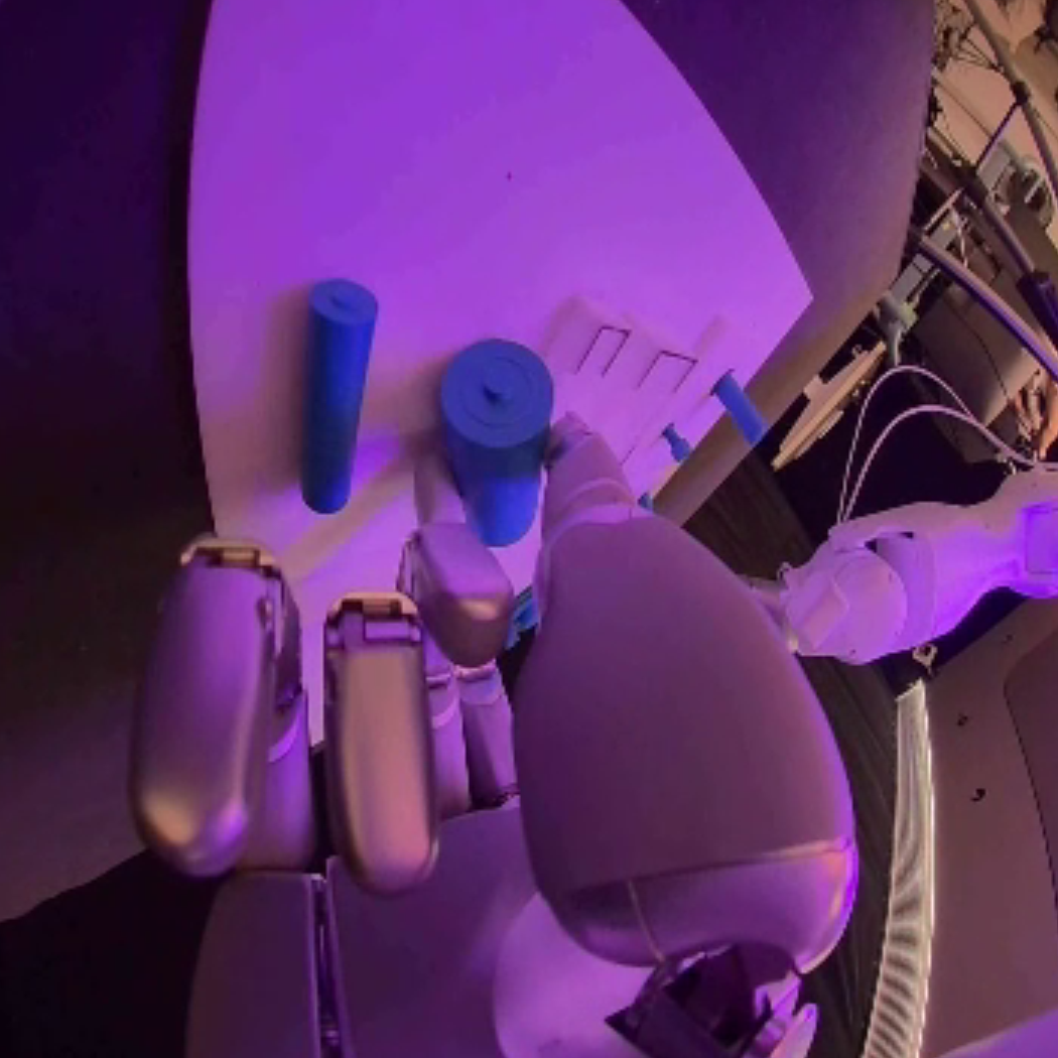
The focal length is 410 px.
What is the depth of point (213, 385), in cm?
6.8
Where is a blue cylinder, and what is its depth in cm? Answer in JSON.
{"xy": [500, 427], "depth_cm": 10.7}
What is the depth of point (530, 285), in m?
0.108
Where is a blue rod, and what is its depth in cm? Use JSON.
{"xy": [340, 388], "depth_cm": 7.6}
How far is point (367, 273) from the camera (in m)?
0.076
